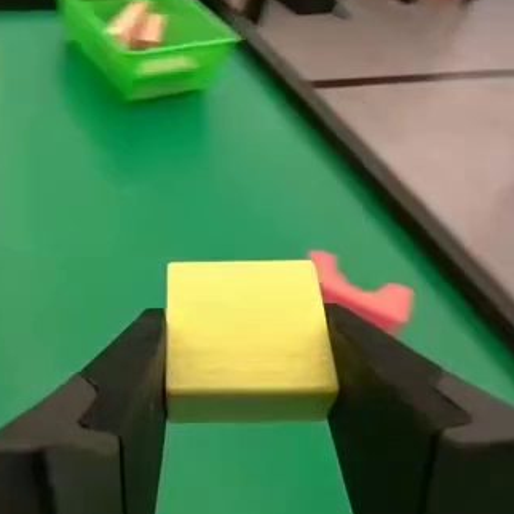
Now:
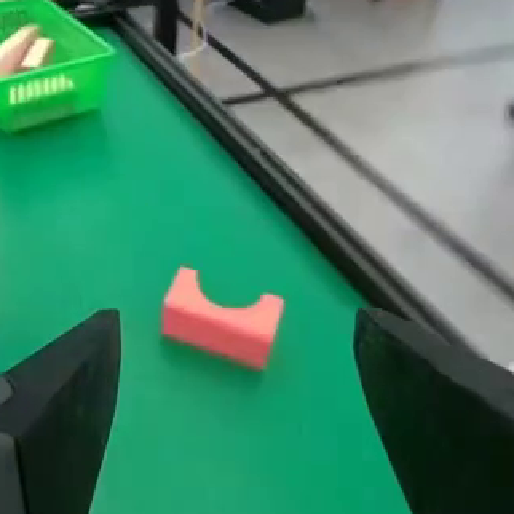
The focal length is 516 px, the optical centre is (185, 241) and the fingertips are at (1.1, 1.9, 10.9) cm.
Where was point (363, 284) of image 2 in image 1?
[461, 281]
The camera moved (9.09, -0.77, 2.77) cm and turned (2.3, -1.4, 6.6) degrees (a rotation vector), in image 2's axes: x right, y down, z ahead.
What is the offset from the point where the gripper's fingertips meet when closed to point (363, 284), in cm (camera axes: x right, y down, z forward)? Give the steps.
Match in image 1: (461, 281)
Lens distortion: small
Without the rotation = (461, 281) rotated by (-2.3, 1.4, -6.6) degrees = (482, 269)
Disparity in x = 482 - 363 = 119 px
Pixels from centre = 482 - 185 = 297 px
Depth = (focal length * move right - pixels from centre * move ahead) / disparity = (516 * 9.09 - 297 * 2.77) / 119 = (4690.44 - 822.69) / 119 = 3867.75 / 119 = 32.5 cm
Right of the camera = (x - centre x) * depth / focal length = (363 - 185) * 32.5 / 516 = 11.2 cm
Down from the camera = (y - centre y) * depth / focal length = (284 - 241) * 32.5 / 516 = 2.7 cm
From the fingertips = (right, down, depth) - fingertips = (11.2, 2.7, 32.5) - (1.1, 1.9, 10.9) = (10.1, 0.8, 21.6) cm
Between the fingers? no
